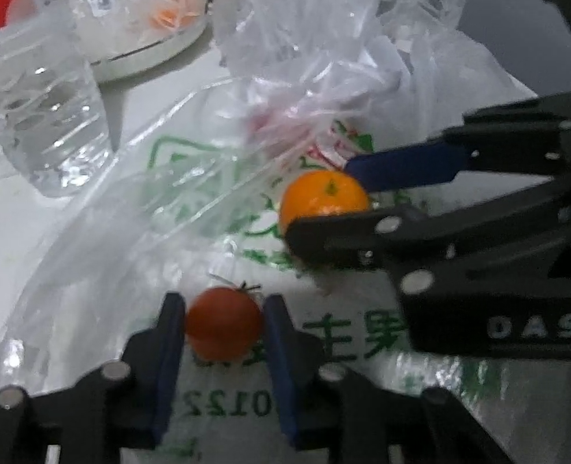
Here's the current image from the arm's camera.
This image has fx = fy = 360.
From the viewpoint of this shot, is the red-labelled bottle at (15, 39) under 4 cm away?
no

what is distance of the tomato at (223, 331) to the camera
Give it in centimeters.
12 cm

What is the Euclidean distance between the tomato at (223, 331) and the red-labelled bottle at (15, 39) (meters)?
0.15 m

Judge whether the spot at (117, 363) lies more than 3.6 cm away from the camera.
yes

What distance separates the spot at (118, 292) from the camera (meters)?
0.13 m

